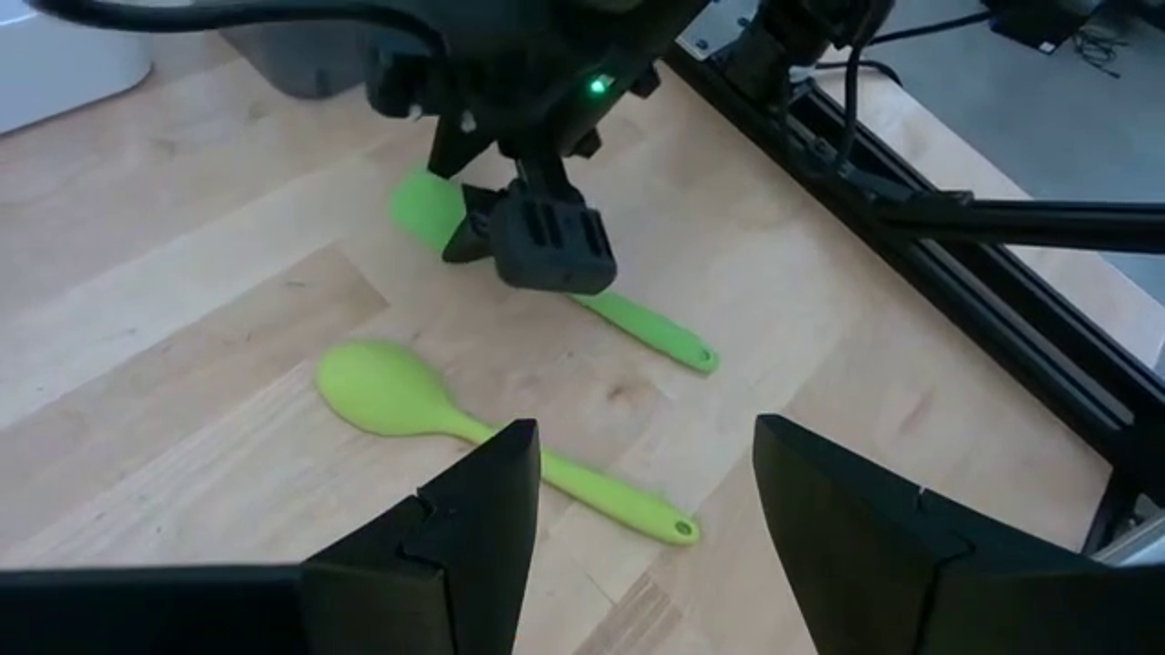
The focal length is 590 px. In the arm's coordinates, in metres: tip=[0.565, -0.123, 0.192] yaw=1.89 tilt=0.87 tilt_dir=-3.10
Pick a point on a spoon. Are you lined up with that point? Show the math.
Spoon: at (394, 390)
Spot straight below the gripper: (483, 555)
Error right in the image ≈ -0.050 m
Error up in the image ≈ 0.073 m
Image right, in the arm's axes = (cos(yaw), sin(yaw)) = (cos(1.89), sin(1.89)) = (-0.314, 0.949)
Image up, in the arm's axes = (-sin(yaw), cos(yaw)) = (-0.949, -0.314)
Move = error right × image right + error up × image up = -0.050 × (-0.314, 0.949) + 0.073 × (-0.949, -0.314) = (-0.054, -0.070) m
Target = tip + move = (0.565, -0.123) + (-0.054, -0.070) = (0.511, -0.193) m
Length of the move = √((-0.054)² + (-0.070)²) = 0.088 m
Lined up (within 0.02 m)? 0.088 ≥ 0.02, so no
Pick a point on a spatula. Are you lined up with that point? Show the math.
Spatula: at (641, 326)
Spot straight below the gripper: (483, 555)
Error right in the image ≈ 0.079 m
Error up in the image ≈ 0.125 m
Image right, in the arm's axes = (cos(yaw), sin(yaw)) = (cos(1.89), sin(1.89)) = (-0.314, 0.949)
Image up, in the arm's axes = (-sin(yaw), cos(yaw)) = (-0.949, -0.314)
Move = error right × image right + error up × image up = 0.079 × (-0.314, 0.949) + 0.125 × (-0.949, -0.314) = (-0.143, 0.036) m
Target = tip + move = (0.565, -0.123) + (-0.143, 0.036) = (0.422, -0.087) m
Length of the move = √((-0.143)² + 0.036²) = 0.147 m
Lined up (within 0.02 m)? 0.147 ≥ 0.02, so no
